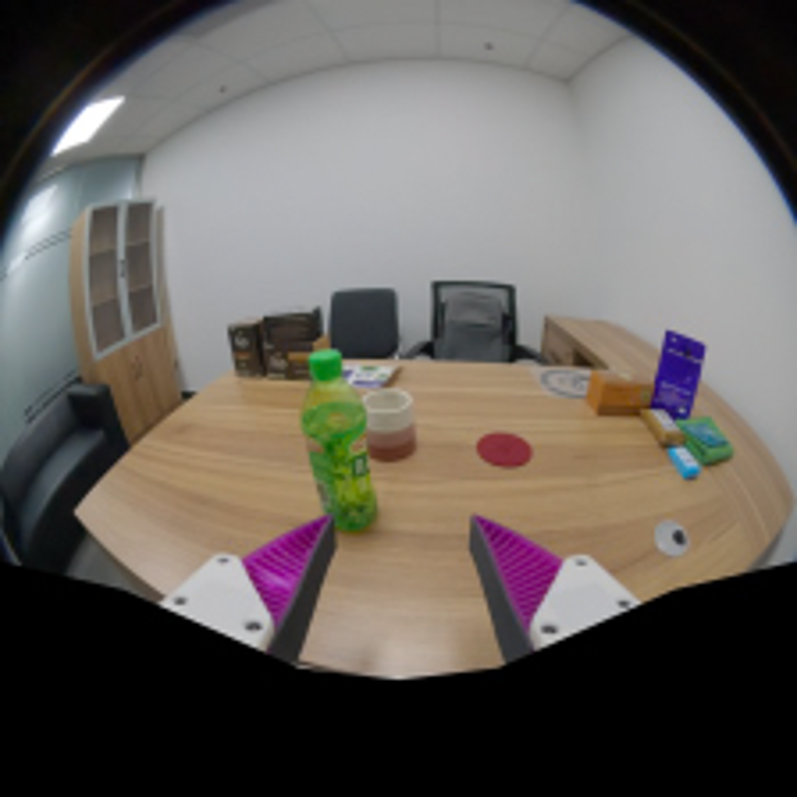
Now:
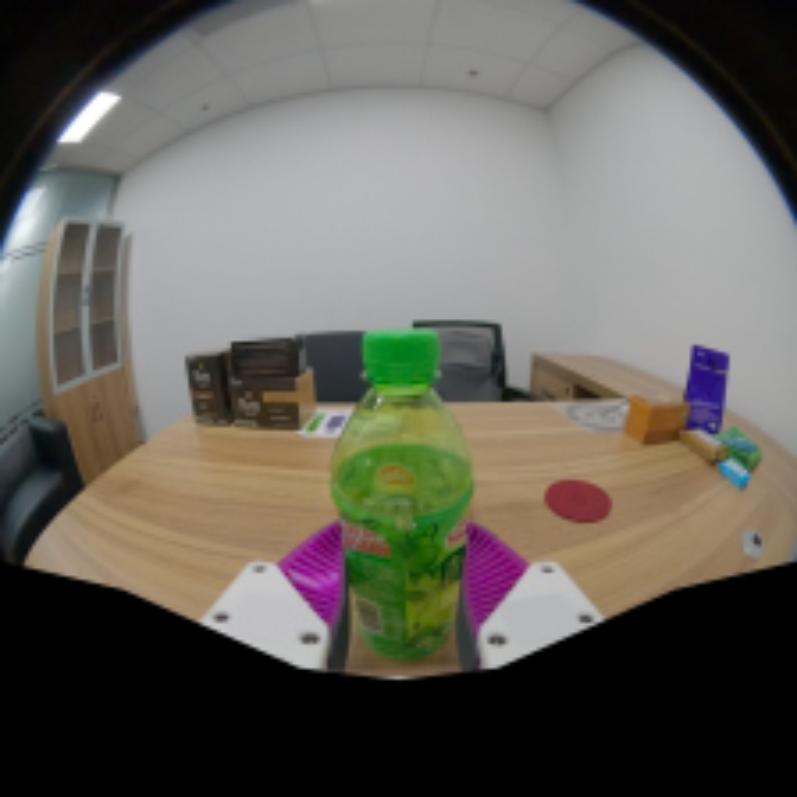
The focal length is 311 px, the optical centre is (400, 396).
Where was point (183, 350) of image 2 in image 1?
[221, 307]
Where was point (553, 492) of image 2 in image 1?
[485, 440]
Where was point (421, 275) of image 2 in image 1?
[444, 237]
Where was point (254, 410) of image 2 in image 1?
[283, 366]
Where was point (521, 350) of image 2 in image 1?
[537, 311]
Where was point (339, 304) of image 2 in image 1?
[367, 262]
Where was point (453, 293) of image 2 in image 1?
[474, 254]
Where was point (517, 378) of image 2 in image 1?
[529, 338]
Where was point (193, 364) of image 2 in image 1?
[234, 332]
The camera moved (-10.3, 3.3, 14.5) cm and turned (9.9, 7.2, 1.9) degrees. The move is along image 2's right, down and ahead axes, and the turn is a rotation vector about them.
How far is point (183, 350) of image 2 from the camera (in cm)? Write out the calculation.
Match in image 1: (221, 307)
Lens distortion: too large to triangulate
Estimated depth ≈ 169.6 cm
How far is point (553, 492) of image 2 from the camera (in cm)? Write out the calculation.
Match in image 1: (485, 440)
Lens distortion: too large to triangulate
Estimated depth ≈ 32.6 cm
